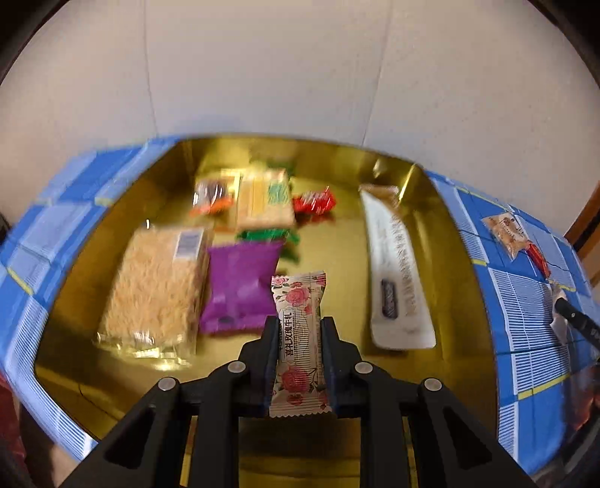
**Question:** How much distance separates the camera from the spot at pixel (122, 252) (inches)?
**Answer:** about 6.1 inches

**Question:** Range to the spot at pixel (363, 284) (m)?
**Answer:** about 0.178 meters

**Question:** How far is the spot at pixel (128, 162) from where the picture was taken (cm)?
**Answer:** about 27.7 centimeters

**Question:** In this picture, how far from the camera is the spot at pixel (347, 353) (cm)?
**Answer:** about 8.8 centimeters

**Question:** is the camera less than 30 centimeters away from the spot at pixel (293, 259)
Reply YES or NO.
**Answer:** YES

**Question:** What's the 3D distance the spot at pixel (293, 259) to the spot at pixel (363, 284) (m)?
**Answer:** about 0.060 meters

